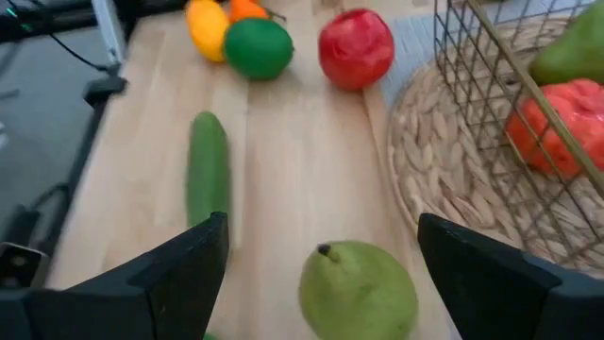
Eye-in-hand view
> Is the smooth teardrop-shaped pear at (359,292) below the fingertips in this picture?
yes
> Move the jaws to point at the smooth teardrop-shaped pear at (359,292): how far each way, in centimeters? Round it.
2 right, 7 down
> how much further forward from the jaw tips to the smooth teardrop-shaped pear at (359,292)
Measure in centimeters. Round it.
4
